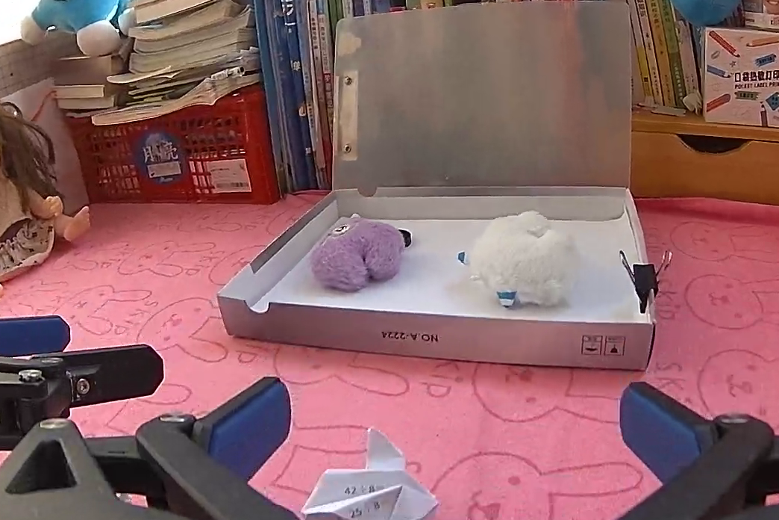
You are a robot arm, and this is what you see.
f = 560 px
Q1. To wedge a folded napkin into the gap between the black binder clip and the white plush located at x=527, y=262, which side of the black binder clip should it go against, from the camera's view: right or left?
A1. Left

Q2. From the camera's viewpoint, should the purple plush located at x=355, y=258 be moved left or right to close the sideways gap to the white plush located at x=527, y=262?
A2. Right

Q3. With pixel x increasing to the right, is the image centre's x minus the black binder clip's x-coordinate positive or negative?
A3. Negative

